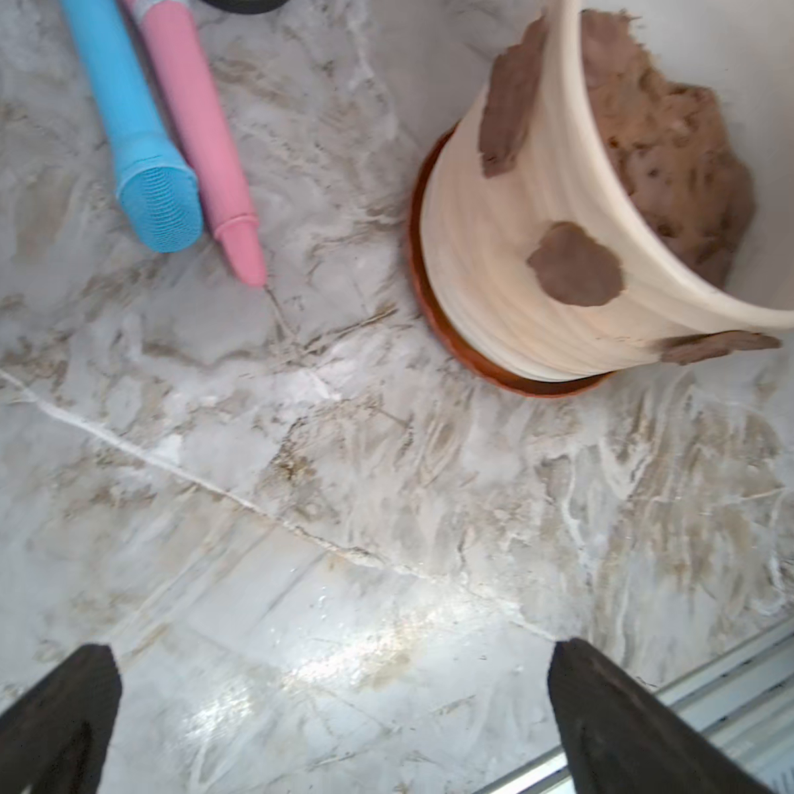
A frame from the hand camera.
- From the wrist cam's point of view, where is the scrub brush seen at (156, 183) relative to the gripper's aim, horizontally and vertically? Answer in a sentence.
- I'd say 10.5 cm left and 8.3 cm up.
- How far forward is the pink tube, measured from the fingertips along where the gripper points? Tell me briefly.
- The pink tube: 28.8 cm.
- Lateral offset, tool tip to the pink tube? Tell me briefly.
- Estimate: 10.1 cm left.
- if the hand moves 57 cm straight ahead, does it still fall short of the scrub brush seen at (156, 183)
(yes/no)
- No
- Vertical offset of the pink tube w.r.t. gripper axis, end-effector frame. Tell me briefly.
- 15.9 cm up.
